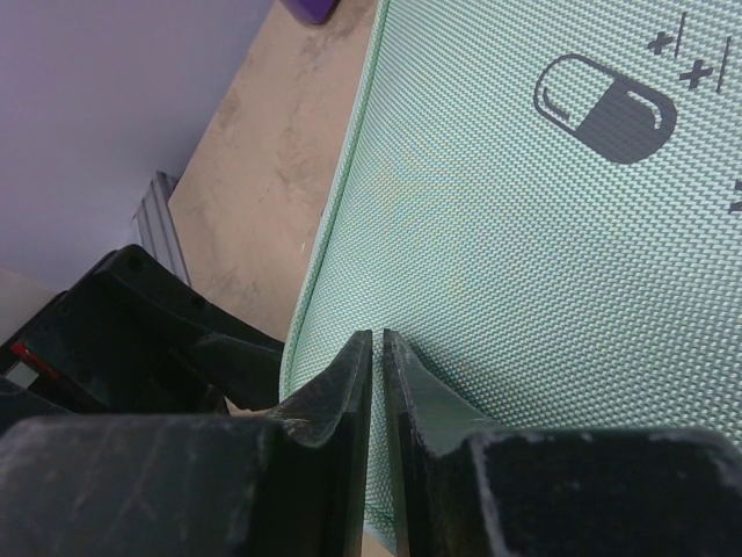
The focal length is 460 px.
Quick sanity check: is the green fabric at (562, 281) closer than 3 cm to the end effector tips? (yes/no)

no

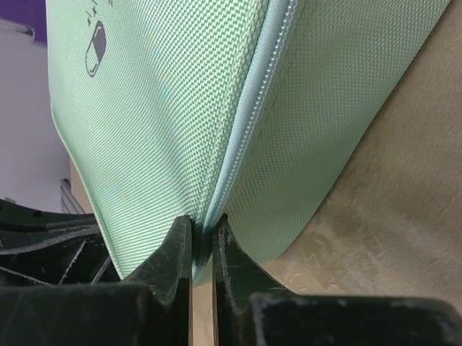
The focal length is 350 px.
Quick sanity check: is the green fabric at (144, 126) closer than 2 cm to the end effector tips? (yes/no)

no

